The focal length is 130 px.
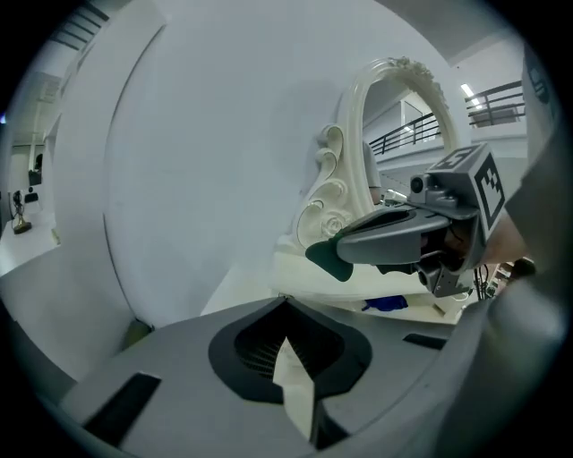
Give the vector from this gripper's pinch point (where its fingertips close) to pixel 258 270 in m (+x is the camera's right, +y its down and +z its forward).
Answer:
(-0.086, 0.070, 0.268)

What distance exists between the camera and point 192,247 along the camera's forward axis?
0.361 metres

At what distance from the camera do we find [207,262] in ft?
1.226

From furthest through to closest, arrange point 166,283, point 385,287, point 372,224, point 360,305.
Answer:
point 166,283
point 360,305
point 385,287
point 372,224

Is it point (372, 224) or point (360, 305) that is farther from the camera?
point (360, 305)

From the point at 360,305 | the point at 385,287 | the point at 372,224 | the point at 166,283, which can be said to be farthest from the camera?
the point at 166,283

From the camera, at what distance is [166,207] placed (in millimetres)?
329

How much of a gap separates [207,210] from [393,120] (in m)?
5.470

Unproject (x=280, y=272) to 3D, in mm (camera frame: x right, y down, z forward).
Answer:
(-9, 84, 250)

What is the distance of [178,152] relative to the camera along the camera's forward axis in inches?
11.40

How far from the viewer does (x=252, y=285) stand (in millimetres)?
315

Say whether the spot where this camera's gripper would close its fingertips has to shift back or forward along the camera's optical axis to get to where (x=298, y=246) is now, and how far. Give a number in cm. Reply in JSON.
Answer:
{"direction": "forward", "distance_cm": 21.0}

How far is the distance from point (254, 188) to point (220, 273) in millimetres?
275

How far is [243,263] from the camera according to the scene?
14.64 inches

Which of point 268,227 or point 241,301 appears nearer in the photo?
point 241,301

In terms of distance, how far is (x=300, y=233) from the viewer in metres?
0.311

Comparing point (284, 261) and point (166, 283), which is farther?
point (166, 283)

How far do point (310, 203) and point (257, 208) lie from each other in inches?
5.18

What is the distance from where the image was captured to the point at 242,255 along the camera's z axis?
14.43 inches

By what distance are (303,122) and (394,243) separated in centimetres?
32.7

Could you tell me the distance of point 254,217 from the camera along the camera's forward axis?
0.340 metres

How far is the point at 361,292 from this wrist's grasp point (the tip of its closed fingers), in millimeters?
193

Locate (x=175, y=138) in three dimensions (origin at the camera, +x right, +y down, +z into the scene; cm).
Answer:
(-31.3, -25.7, 27.7)

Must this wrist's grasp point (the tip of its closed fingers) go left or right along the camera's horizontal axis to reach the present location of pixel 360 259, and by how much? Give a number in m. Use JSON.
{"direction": "right", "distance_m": 0.057}

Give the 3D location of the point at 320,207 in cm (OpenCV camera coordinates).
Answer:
(8.1, -4.8, 29.9)

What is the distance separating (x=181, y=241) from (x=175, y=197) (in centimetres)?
13.4

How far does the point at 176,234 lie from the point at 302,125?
0.465m
